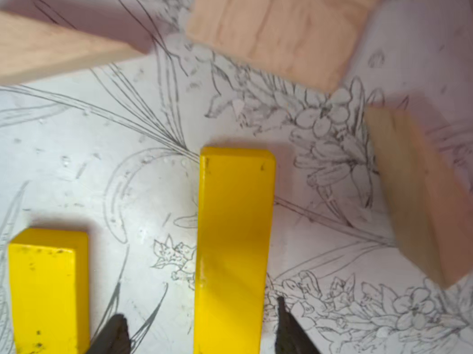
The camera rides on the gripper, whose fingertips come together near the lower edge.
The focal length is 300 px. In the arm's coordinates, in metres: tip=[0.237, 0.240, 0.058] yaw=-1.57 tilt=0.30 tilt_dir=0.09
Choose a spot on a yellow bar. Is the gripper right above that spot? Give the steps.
Yellow bar: at (237, 173)
Going straight down, the gripper lands at: (205, 273)
Offset right in the image ≈ 0.013 m
Offset up in the image ≈ 0.041 m
Image right, in the arm's axes = (cos(yaw), sin(yaw)) = (cos(-1.57), sin(-1.57)) = (0.001, -1.000)
Image up, in the arm's axes = (-sin(yaw), cos(yaw)) = (1.000, 0.001)
Move = offset right × image right + offset up × image up = 0.013 × (0.001, -1.000) + 0.041 × (1.000, 0.001) = (0.041, -0.013) m
Target = tip + move = (0.237, 0.240) + (0.041, -0.013) = (0.278, 0.227) m
Length of the move = √(0.041² + (-0.013)²) = 0.043 m
Lined up (within 0.02 m)? 0.043 ≥ 0.02, so no
